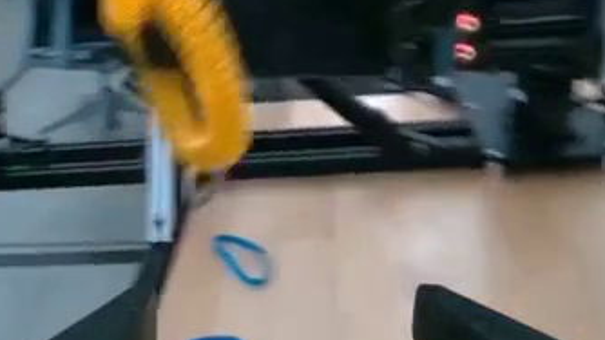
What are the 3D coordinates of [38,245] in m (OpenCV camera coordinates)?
(-0.897, 0.254, 1.907)

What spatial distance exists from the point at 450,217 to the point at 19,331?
143.3 cm

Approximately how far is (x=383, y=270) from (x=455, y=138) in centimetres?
20.1

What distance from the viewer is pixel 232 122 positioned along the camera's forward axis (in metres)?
0.142

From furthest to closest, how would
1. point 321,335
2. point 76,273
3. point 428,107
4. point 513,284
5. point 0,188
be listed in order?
point 76,273 → point 428,107 → point 0,188 → point 513,284 → point 321,335

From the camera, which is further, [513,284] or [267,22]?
[513,284]

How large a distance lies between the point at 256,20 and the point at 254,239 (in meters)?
0.383

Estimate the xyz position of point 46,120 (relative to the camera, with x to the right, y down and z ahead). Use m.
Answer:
(-1.192, -0.234, 2.647)

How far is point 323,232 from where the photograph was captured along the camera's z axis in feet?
1.754

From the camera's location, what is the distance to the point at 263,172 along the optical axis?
2.043ft

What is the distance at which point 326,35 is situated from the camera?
0.187 meters

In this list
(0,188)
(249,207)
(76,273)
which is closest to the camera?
(249,207)

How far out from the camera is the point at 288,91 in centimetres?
73.2

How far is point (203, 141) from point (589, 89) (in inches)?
24.37

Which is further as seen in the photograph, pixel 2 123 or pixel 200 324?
pixel 2 123

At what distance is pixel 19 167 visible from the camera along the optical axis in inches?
24.79

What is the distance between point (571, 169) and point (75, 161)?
20.16 inches

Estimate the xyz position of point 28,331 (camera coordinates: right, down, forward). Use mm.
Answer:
(-770, 453, 1553)

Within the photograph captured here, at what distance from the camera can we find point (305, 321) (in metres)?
0.441

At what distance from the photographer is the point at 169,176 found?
55.6 centimetres

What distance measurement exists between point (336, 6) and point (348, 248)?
1.145ft

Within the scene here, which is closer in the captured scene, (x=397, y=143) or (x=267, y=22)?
(x=267, y=22)

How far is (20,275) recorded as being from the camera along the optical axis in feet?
5.795
